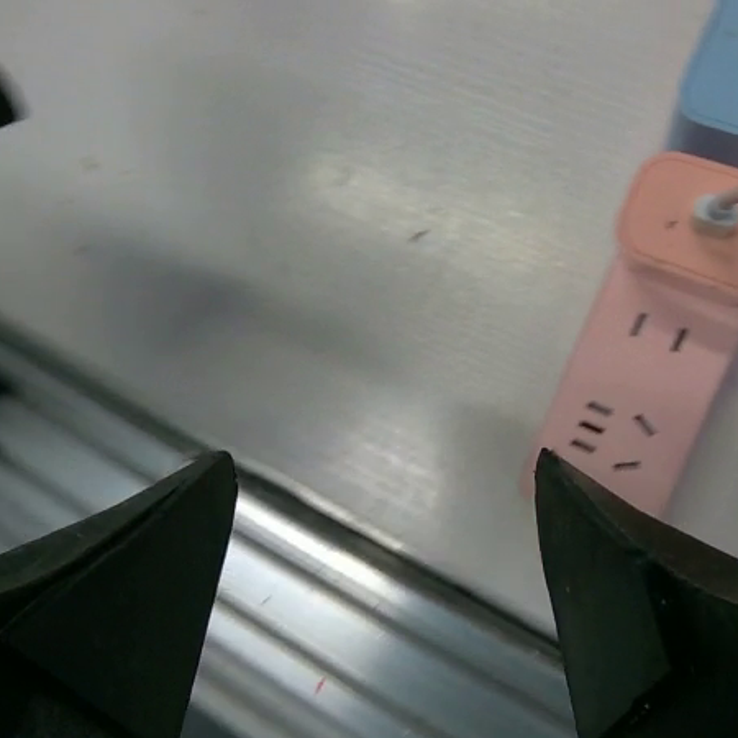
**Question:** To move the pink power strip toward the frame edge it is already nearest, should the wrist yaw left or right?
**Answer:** left

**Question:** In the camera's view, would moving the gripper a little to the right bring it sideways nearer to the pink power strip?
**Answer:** yes

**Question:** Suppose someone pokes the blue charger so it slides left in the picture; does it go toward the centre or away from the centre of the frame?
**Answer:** toward the centre

